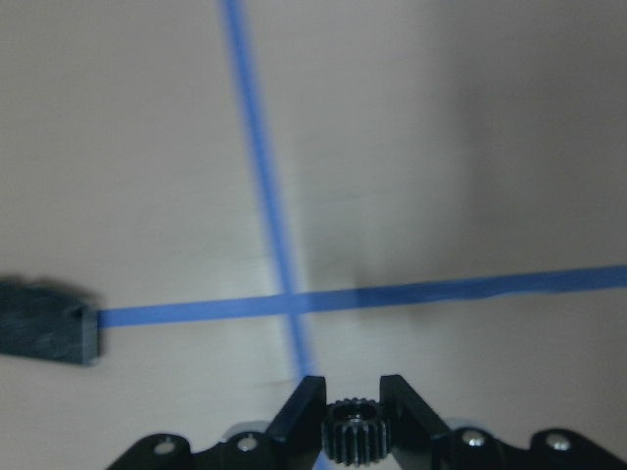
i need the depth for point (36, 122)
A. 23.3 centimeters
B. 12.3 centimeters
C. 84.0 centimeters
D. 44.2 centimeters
A. 23.3 centimeters
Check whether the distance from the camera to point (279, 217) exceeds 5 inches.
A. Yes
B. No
A. Yes
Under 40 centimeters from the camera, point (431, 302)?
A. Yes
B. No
A. Yes
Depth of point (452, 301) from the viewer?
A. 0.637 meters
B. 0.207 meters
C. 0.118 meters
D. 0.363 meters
B. 0.207 meters
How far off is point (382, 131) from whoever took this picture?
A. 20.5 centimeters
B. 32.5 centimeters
A. 20.5 centimeters
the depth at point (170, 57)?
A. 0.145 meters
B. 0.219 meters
B. 0.219 meters
